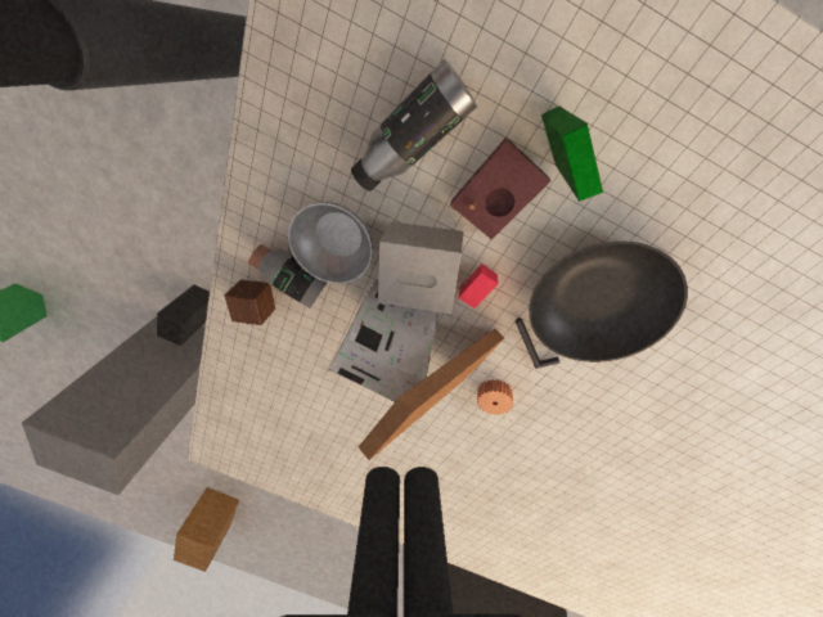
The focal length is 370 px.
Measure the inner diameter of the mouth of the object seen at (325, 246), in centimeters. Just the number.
10

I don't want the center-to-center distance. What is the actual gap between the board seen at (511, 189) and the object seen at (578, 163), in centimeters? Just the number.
1

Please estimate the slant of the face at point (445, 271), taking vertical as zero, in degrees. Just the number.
90

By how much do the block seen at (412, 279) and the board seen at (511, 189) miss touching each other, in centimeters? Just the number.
2

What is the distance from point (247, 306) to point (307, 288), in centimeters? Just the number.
9

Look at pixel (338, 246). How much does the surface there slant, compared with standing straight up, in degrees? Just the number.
90

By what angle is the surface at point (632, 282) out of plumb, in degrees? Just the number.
88

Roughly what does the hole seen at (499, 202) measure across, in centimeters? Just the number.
3

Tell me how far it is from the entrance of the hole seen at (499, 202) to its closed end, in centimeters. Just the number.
1

